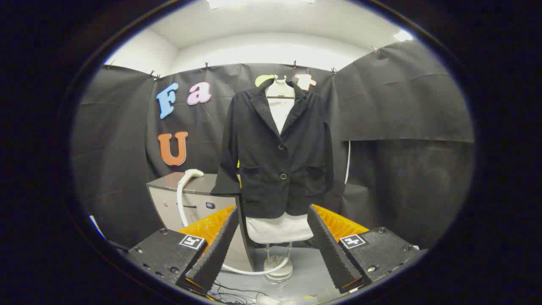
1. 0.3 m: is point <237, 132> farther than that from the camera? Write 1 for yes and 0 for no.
1
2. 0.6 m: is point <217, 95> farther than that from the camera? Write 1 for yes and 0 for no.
1
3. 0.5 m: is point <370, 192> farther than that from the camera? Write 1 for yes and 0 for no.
1
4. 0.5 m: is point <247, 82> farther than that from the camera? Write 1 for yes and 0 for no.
1
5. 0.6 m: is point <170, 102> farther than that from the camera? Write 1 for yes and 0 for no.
1
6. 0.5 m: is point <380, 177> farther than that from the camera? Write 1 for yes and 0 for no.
1
